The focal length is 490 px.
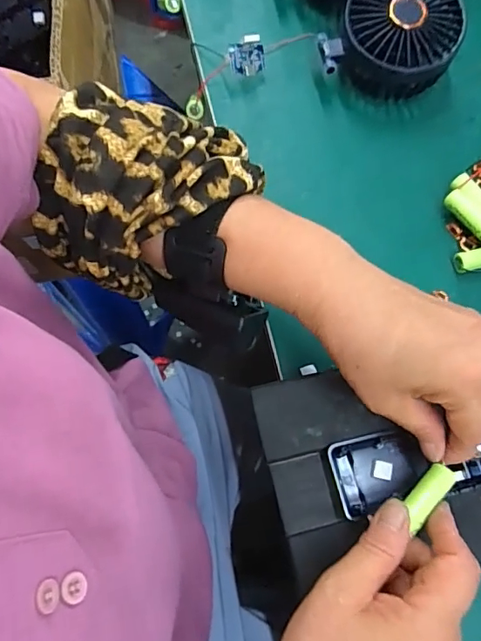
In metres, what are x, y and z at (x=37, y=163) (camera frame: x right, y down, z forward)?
(-0.106, -0.081, 0.262)

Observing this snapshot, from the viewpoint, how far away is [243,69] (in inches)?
15.40

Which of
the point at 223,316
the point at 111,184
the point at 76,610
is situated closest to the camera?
the point at 76,610

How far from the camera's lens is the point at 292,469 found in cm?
30.6

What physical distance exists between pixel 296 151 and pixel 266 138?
26 millimetres

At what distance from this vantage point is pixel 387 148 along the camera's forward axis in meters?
0.393

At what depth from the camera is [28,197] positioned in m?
0.265

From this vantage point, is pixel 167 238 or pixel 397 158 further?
pixel 397 158

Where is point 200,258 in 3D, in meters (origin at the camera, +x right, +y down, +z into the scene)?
(-0.021, -0.033, 0.264)

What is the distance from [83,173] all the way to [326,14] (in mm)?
282

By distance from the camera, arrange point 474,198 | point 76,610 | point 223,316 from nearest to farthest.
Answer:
point 76,610 < point 223,316 < point 474,198

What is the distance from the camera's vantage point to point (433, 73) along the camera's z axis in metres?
0.372

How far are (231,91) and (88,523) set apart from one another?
0.332 metres

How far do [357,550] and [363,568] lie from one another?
0.010m

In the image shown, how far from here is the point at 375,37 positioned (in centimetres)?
36.7

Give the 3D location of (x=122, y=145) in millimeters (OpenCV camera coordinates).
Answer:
(-61, -90, 259)

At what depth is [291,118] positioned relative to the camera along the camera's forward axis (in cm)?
39.8

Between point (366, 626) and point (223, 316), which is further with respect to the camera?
point (223, 316)

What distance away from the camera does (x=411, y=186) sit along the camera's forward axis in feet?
1.241

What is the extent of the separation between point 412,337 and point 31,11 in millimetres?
582

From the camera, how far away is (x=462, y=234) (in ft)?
1.185

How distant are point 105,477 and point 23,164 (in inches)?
6.37

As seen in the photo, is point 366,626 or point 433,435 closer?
point 366,626
